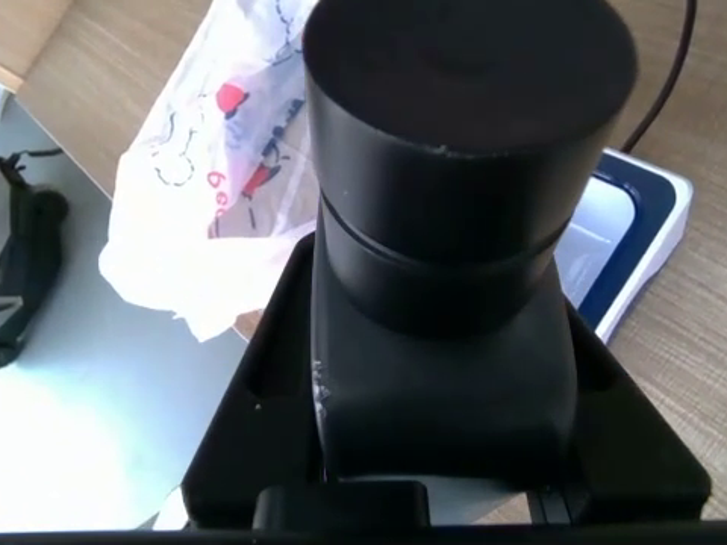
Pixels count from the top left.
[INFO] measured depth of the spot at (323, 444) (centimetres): 7
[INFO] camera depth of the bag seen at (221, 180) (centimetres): 39
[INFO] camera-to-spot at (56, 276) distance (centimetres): 160
